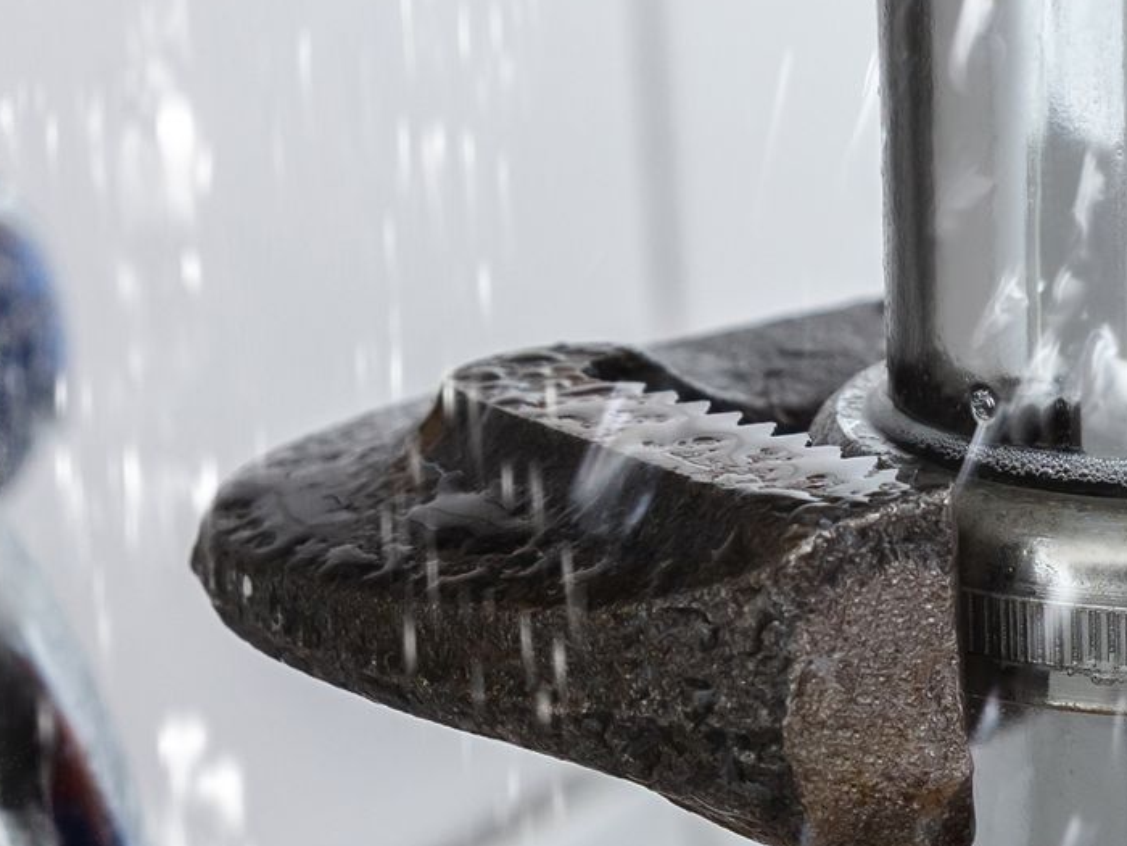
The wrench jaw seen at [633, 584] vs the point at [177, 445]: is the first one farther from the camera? no
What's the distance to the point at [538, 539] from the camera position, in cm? Roughly 32.1 centimeters.
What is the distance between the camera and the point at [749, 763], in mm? 311 millimeters, roughly.
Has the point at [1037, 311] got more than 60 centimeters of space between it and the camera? no
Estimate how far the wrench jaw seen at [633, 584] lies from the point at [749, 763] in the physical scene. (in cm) Close to 1.1 centimeters.
